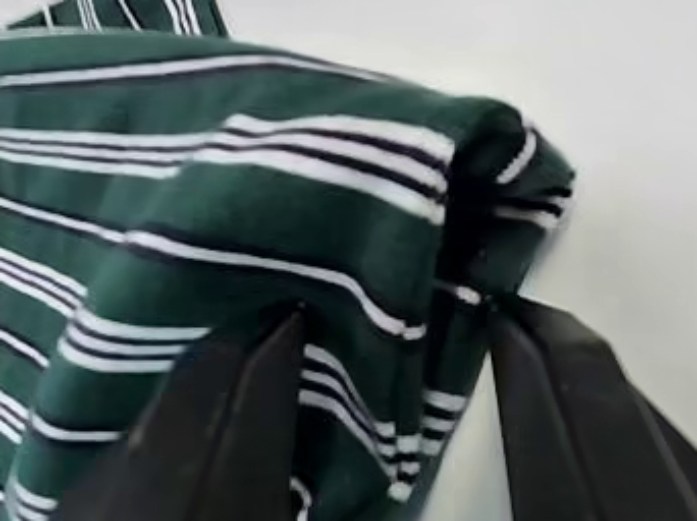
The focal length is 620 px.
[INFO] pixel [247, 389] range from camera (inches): 3
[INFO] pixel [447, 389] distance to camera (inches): 4
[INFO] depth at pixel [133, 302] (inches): 4
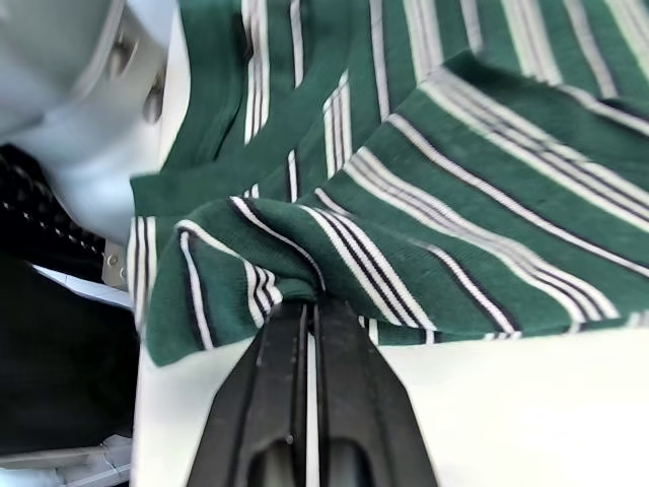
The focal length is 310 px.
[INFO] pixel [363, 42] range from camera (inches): 7
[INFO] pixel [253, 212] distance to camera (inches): 4
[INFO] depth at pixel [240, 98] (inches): 7
